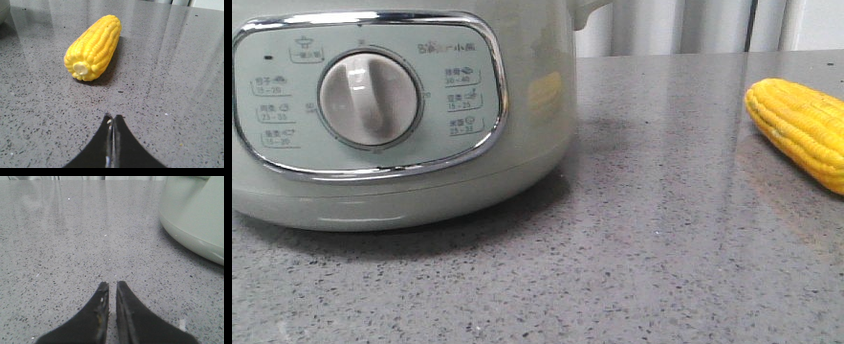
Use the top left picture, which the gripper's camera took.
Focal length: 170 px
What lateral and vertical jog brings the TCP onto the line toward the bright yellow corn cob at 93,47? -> Left: 2.2 cm and up: 3.7 cm
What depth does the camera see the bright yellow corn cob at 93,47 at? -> Approximately 19.9 cm
